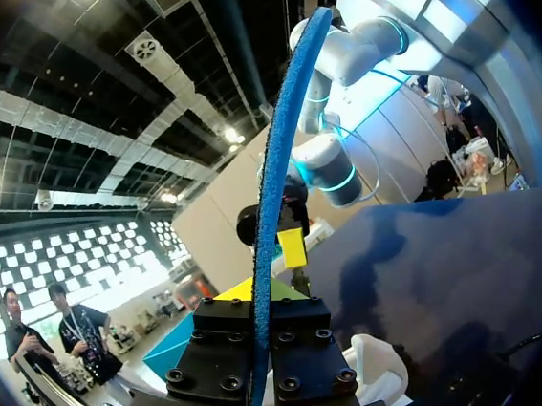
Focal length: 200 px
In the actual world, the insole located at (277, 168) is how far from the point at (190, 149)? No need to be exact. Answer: 8.0 metres
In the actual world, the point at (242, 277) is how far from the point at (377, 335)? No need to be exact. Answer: 2.5 metres
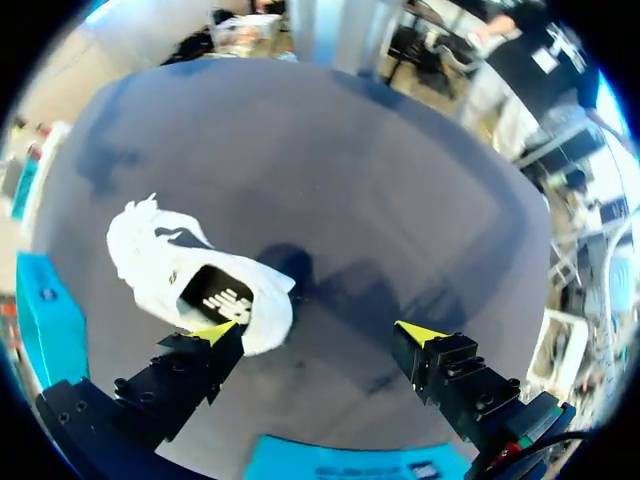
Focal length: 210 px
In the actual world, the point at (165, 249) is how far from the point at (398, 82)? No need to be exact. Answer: 2.0 metres
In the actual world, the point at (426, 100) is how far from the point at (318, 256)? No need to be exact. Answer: 1.9 metres
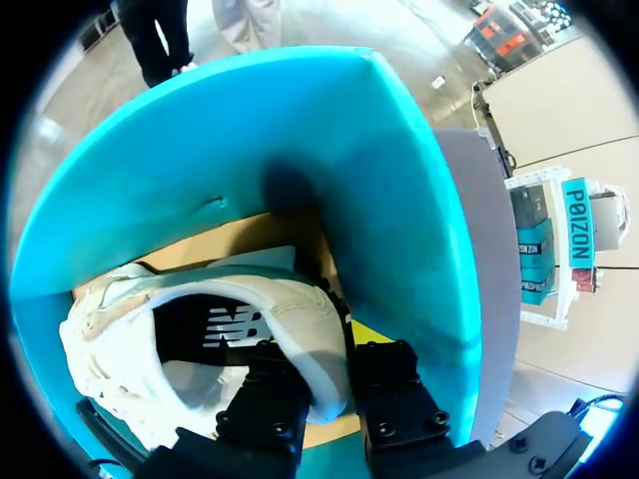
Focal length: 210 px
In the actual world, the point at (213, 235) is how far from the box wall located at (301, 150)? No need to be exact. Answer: 0.1 metres
